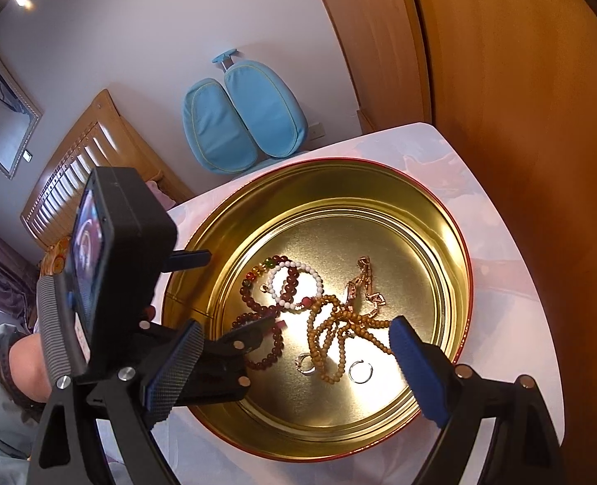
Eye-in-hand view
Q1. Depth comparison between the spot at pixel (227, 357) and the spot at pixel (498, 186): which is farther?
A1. The spot at pixel (498, 186).

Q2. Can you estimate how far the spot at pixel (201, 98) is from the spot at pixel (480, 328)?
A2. 0.969 m.

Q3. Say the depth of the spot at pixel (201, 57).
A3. 0.826 m.

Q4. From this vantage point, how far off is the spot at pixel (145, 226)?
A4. 0.079 m.

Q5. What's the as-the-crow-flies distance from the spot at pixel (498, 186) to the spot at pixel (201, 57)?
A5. 1.157 m.

